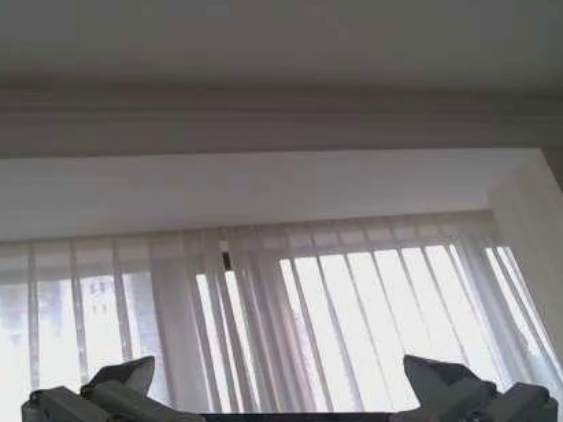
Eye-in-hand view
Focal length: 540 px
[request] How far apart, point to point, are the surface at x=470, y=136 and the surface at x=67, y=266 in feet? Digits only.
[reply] 6
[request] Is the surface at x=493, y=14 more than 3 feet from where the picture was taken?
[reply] Yes.
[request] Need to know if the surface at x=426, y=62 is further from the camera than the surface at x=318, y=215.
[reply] No.
